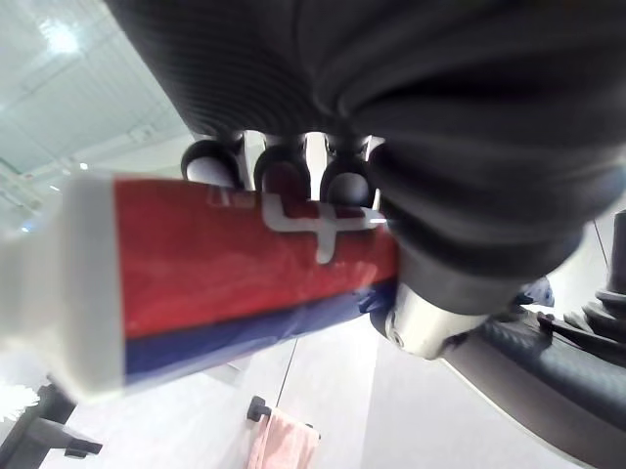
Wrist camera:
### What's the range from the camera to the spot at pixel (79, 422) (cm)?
About 44.0 centimetres.

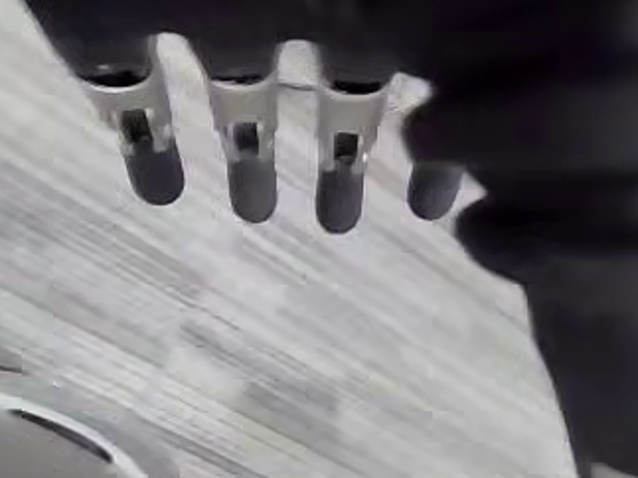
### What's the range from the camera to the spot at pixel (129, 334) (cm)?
About 58.1 centimetres.

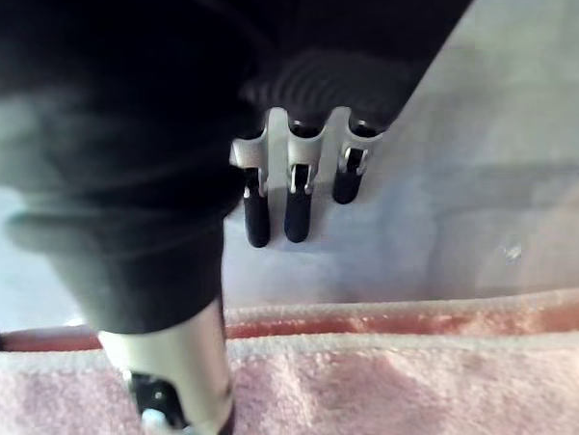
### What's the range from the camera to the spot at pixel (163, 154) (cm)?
About 5.0 centimetres.

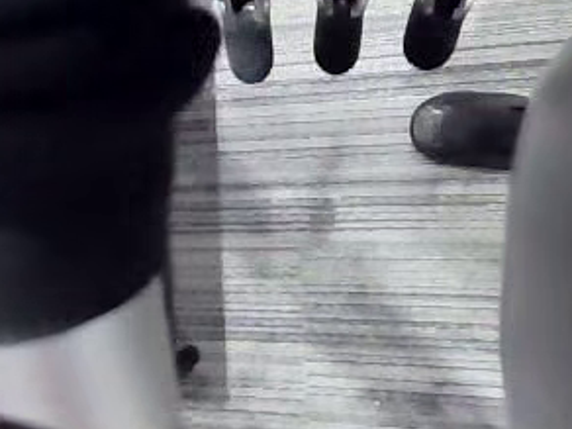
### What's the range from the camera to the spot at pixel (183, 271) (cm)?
About 64.4 centimetres.

